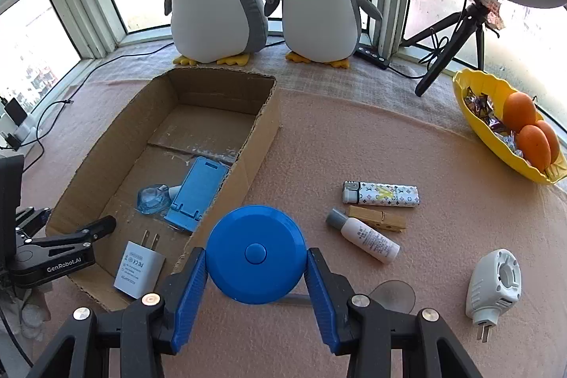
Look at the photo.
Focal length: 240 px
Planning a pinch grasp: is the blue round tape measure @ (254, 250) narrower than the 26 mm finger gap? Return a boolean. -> false
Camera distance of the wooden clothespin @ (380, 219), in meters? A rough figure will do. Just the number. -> 0.20
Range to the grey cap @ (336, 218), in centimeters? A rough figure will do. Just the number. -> 20
